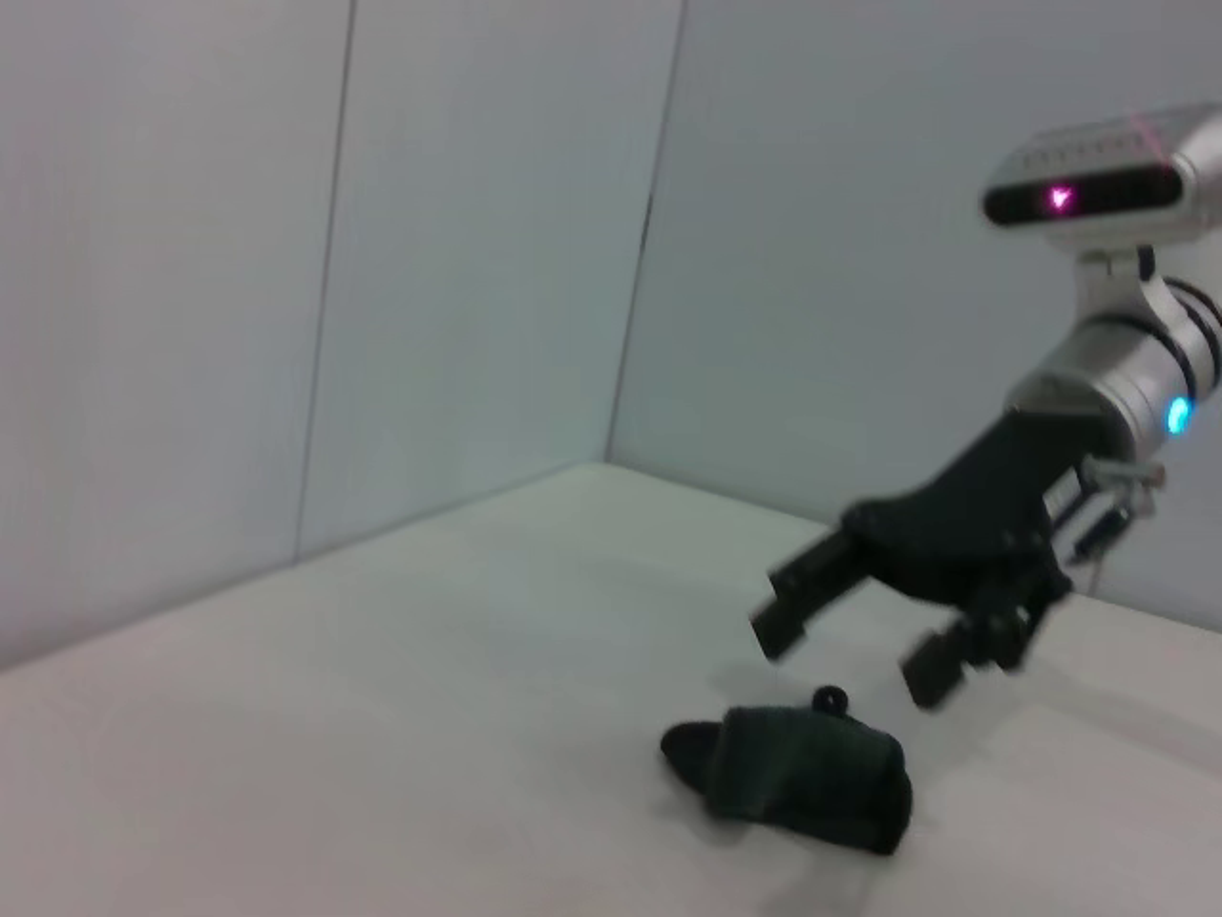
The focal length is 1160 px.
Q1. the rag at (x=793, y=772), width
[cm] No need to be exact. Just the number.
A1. 5

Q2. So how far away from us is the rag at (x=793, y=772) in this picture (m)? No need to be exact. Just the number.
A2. 0.46

